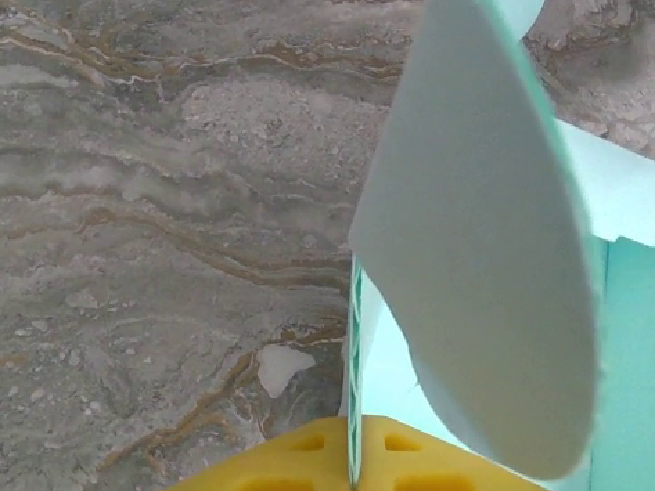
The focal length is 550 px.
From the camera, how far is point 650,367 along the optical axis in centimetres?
20.4

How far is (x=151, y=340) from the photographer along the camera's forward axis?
0.198 m

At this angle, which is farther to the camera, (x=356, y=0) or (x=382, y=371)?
(x=356, y=0)

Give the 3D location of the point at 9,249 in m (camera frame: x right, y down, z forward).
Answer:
(-0.116, 0.002, 0.200)

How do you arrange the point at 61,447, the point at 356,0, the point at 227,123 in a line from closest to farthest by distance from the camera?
the point at 61,447
the point at 227,123
the point at 356,0

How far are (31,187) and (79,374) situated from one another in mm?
77

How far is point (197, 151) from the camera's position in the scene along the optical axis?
0.235 meters

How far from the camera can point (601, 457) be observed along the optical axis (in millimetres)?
202

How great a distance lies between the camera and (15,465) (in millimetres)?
173

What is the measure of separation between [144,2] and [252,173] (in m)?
0.105

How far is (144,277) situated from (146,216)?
0.085 feet

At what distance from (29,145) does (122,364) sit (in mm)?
98

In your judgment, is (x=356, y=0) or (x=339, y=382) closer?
(x=339, y=382)

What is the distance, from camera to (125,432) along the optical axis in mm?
184

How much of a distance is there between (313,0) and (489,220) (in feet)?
0.853

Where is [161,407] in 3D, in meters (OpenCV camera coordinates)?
(-0.058, 0.056, 0.190)

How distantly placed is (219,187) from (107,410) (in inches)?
3.80

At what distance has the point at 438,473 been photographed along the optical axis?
70 millimetres

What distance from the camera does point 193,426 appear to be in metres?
0.190

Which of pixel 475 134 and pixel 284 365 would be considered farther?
pixel 284 365

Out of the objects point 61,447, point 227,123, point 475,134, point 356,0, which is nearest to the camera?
point 475,134

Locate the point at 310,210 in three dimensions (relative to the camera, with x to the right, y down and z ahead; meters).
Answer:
(-0.007, -0.015, 0.236)

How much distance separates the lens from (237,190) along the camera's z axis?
9.11 inches
